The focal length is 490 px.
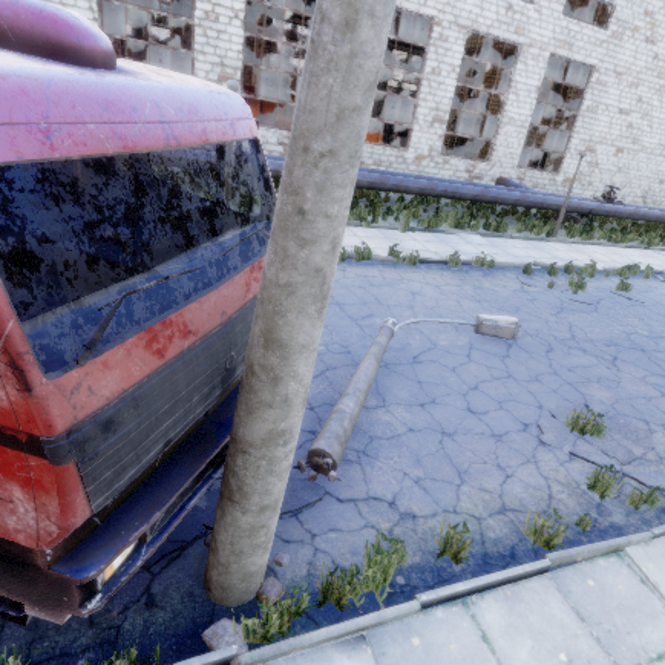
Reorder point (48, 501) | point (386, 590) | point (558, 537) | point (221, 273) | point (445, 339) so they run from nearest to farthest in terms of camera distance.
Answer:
point (48, 501), point (221, 273), point (386, 590), point (558, 537), point (445, 339)

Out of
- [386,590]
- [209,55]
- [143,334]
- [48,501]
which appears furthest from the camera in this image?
[209,55]

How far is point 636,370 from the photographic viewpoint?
9.12m

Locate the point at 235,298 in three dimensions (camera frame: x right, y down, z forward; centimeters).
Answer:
(-70, -26, 376)

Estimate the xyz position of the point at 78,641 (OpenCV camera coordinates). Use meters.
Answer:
(-1.82, 2.25, 3.84)

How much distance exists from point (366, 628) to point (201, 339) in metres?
2.75

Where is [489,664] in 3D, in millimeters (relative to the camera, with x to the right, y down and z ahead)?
(1293, 2703, 3898)

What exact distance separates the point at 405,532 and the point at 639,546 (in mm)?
2621

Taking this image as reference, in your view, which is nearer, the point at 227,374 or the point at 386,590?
the point at 227,374

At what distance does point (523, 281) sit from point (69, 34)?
12033 millimetres

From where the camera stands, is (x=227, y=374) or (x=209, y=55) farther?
(x=209, y=55)

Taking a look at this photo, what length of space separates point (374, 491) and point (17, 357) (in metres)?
4.05

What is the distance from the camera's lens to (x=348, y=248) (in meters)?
13.2

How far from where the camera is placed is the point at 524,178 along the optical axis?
78.8 feet

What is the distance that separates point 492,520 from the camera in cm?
527

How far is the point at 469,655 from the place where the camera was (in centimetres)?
395

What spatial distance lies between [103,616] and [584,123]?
2752 cm

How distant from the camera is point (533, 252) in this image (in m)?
16.2

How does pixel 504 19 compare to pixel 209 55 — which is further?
pixel 504 19

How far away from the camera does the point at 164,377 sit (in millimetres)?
3027

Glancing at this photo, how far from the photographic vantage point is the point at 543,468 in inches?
242

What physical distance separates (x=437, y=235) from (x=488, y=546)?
1263cm

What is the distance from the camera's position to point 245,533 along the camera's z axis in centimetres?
381
